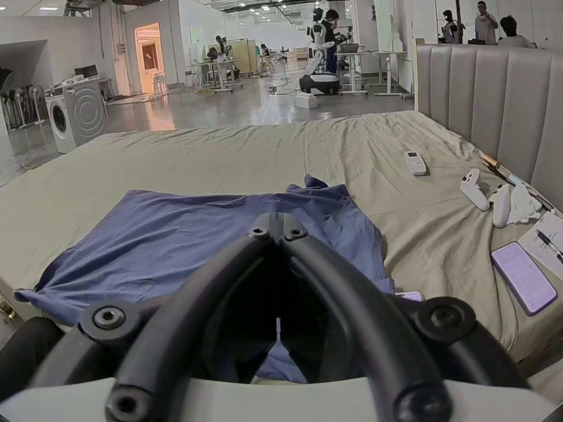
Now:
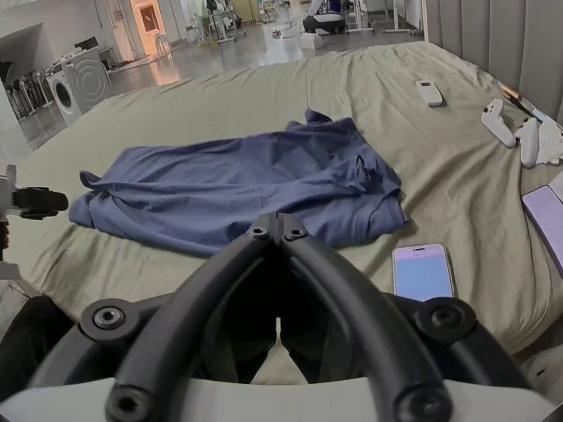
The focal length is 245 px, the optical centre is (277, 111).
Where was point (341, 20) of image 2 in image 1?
[336, 82]
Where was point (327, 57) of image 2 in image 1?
[323, 123]
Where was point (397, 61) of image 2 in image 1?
[388, 131]
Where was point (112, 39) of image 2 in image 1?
[111, 71]
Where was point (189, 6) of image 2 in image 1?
[190, 51]
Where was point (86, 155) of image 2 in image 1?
[86, 188]
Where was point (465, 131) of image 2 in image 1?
[444, 198]
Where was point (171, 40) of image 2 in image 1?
[169, 82]
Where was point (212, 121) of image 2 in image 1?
[215, 175]
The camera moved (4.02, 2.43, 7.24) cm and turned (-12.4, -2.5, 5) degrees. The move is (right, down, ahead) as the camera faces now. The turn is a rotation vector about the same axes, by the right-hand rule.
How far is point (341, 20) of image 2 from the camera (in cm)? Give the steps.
Match in image 1: (336, 82)
Lens distortion: too large to triangulate
Depth ≈ 381.7 cm
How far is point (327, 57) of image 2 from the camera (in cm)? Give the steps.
Match in image 1: (323, 123)
Lens distortion: small
With the camera's turn undone = (323, 123) rotated by (12.4, 2.5, -5) degrees = (334, 65)
Parallax in y = 65 − 57 = 8 px, too small to triangulate
Depth ≈ 105.5 cm
